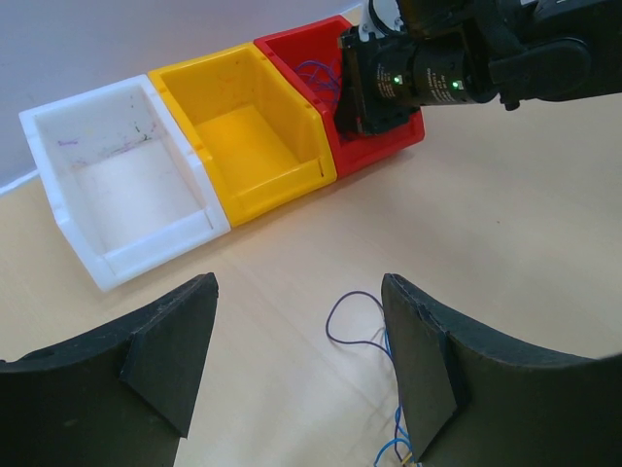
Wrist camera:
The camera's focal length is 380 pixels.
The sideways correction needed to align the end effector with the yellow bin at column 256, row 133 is 0.06 m to the left.
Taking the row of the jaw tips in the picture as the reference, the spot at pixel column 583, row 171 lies above it.
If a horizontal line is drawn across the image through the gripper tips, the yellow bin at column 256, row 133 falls above it.
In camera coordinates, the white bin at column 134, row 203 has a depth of 0.39 m.
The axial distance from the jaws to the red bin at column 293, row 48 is 0.38 m.
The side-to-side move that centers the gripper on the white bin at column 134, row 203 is 0.18 m to the left.
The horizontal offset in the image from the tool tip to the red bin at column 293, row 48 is 0.02 m to the left.
